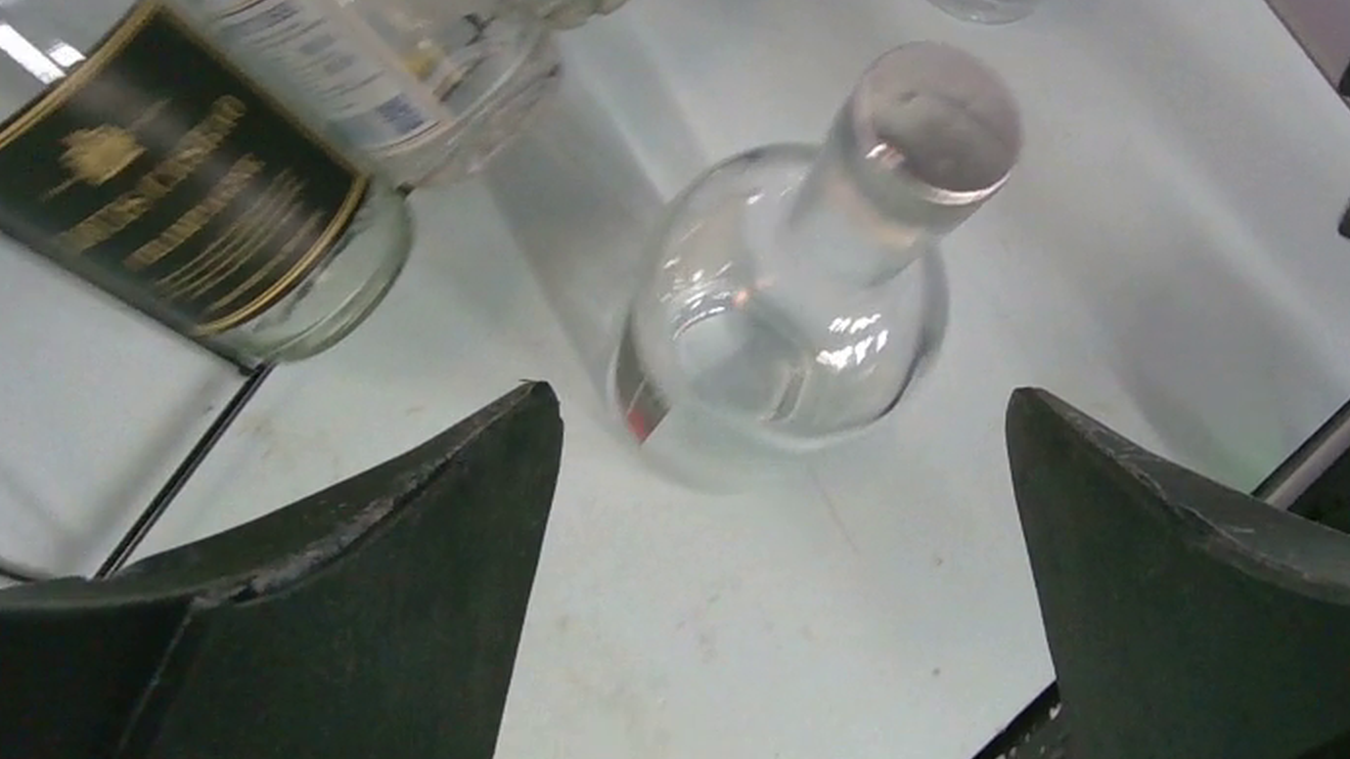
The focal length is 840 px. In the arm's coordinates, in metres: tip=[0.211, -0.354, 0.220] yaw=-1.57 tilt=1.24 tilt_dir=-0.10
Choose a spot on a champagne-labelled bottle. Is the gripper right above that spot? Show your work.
Champagne-labelled bottle: pixel (141, 165)
Spot straight below the gripper: (648, 521)
Error right in the image ≈ -0.155 m
Error up in the image ≈ 0.082 m
Image right, in the arm's axes = (cos(yaw), sin(yaw)) = (cos(-1.57), sin(-1.57)) = (0.001, -1.000)
Image up, in the arm's axes = (-sin(yaw), cos(yaw)) = (1.000, 0.001)
Move = error right · image right + error up · image up = -0.155 · (0.001, -1.000) + 0.082 · (1.000, 0.001) = (0.082, 0.155) m
Target = tip + move = (0.211, -0.354) + (0.082, 0.155) = (0.293, -0.199) m
Distance to move = √(0.082² + 0.155²) = 0.175 m
Lined up (within 0.02 m)? 0.175 ≥ 0.02, so no
